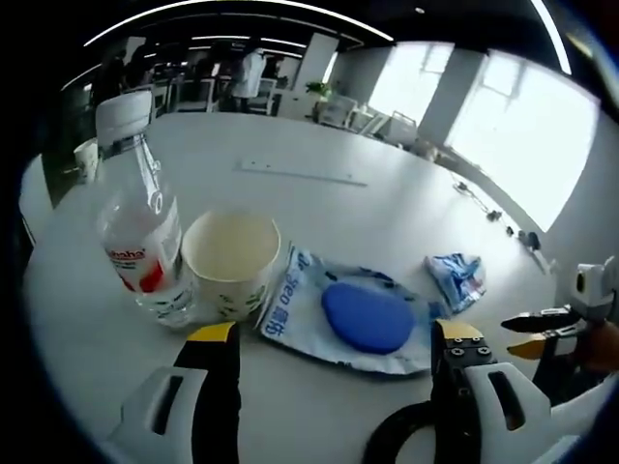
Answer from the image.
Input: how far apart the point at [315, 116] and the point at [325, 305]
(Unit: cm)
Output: 331.5 cm
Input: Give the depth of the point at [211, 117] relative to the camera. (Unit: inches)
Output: 24.0 in
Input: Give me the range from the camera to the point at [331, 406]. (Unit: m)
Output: 0.130 m
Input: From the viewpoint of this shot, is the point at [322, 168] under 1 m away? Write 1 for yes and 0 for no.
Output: 1
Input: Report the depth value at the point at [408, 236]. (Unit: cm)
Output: 36.7 cm
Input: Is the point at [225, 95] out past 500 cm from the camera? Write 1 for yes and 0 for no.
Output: 0
